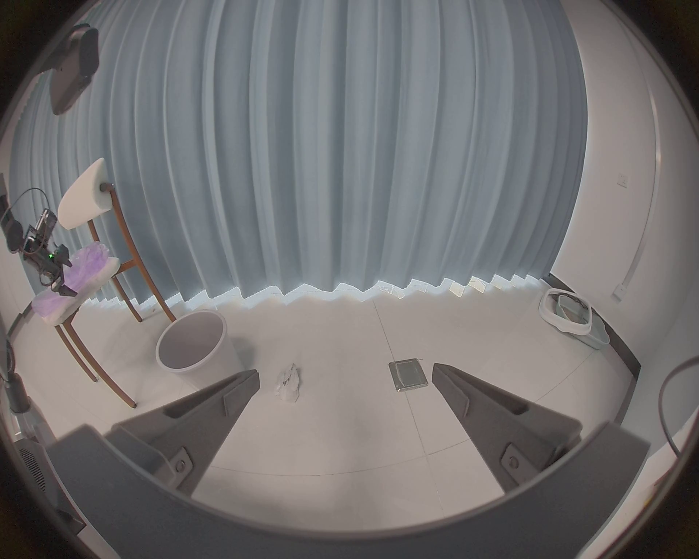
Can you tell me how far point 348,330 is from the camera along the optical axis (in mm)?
771

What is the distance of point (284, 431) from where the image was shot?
1.417 feet

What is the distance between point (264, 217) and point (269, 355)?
556 millimetres

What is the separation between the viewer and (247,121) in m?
0.525

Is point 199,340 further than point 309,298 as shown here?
No

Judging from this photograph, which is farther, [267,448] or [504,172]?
[504,172]

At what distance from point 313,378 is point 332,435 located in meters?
0.197

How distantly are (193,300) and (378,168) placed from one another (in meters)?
1.130

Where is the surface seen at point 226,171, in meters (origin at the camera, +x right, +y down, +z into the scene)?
(-0.459, -0.409, 0.572)

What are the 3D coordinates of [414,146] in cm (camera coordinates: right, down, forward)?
(25.0, -50.9, 60.1)

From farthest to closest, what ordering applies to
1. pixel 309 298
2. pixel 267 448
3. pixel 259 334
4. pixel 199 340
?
1. pixel 309 298
2. pixel 259 334
3. pixel 199 340
4. pixel 267 448

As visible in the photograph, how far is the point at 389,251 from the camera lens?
0.882m

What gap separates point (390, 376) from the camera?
59.9cm

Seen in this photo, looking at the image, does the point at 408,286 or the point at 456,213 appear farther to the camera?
the point at 408,286

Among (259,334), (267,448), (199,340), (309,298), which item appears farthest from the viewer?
(309,298)

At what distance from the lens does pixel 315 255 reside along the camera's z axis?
0.852m

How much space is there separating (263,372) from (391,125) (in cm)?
99.6

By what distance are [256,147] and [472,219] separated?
3.215 feet

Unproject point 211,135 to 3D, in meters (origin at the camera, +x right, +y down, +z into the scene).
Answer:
(-0.478, -0.508, 0.462)

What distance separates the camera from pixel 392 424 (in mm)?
462

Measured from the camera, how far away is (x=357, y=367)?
2.068 feet

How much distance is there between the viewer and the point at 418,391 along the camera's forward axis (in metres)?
0.549

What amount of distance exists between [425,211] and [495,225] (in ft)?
1.379
